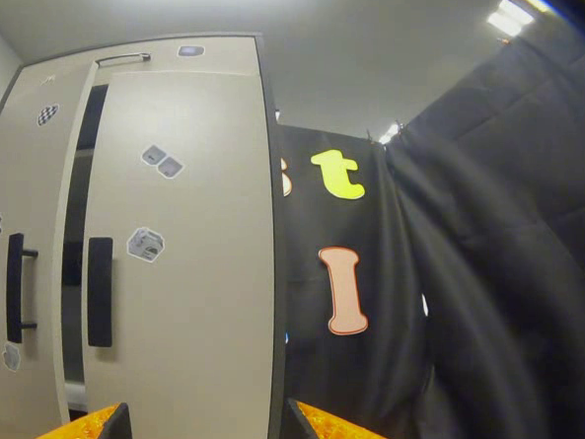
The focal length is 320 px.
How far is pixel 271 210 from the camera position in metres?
0.419

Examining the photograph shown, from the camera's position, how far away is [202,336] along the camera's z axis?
1.127ft

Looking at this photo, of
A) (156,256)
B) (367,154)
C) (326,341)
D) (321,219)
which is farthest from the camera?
(367,154)

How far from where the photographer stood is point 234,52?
1.803ft

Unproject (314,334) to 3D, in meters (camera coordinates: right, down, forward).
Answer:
(0.075, 0.368, 0.849)

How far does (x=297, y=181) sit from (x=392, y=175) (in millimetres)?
455

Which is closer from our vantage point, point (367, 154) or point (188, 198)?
point (188, 198)

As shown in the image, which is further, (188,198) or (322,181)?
(322,181)

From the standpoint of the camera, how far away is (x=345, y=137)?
136.8 centimetres

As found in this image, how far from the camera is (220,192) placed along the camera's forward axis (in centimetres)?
40.5

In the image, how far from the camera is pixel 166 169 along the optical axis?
392 millimetres

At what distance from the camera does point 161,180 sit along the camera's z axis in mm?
385

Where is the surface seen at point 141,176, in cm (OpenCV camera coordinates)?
(-19.4, -7.2, 37.8)

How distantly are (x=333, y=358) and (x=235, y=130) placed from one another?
76.0 cm

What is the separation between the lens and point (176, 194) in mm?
384

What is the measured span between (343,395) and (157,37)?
1.170 meters

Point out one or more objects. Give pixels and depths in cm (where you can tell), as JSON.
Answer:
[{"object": "tall grey cabinet", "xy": [185, 307], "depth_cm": 34.6}, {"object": "black vertical handle", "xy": [100, 292]}]

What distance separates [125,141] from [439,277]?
977 millimetres
